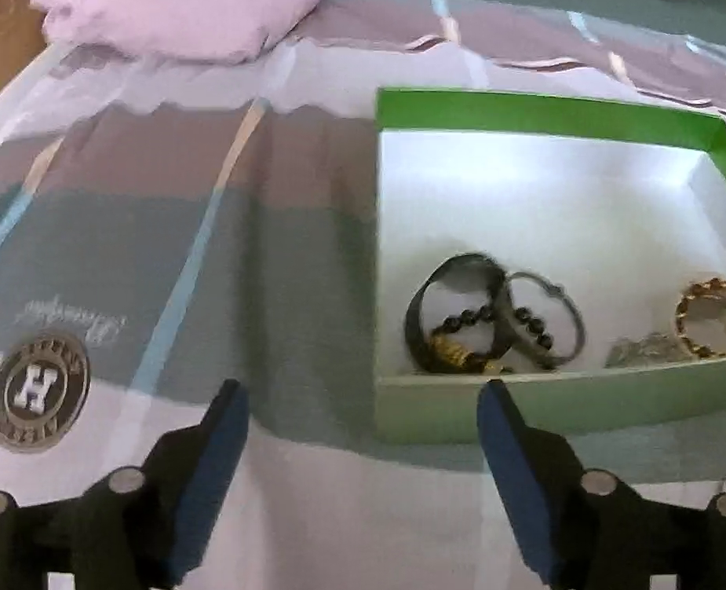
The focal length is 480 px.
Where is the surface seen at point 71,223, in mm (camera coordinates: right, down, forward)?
(-231, -53, 329)

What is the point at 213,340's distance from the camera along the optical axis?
26.2 cm

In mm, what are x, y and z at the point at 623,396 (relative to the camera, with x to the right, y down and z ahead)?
(115, 46, 189)

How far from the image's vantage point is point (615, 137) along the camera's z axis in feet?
1.013

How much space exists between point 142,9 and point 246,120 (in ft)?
0.675

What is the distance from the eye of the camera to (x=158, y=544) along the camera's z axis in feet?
0.211

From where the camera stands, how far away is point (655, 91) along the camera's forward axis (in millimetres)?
442

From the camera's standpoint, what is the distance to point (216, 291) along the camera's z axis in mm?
282

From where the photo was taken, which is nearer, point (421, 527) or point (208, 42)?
point (421, 527)

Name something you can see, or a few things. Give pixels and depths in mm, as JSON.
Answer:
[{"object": "green box", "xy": [596, 394], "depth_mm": 186}, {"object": "bedspread", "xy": [125, 269], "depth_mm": 302}]

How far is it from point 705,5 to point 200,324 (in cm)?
114.8

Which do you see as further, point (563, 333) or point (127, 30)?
point (127, 30)

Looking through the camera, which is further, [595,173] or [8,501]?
[595,173]

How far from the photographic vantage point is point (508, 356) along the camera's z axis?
0.813 ft

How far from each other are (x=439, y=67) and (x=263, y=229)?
0.884ft

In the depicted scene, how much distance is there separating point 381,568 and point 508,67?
46.5 centimetres

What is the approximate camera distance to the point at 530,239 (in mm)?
308

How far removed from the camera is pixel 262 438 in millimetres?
231
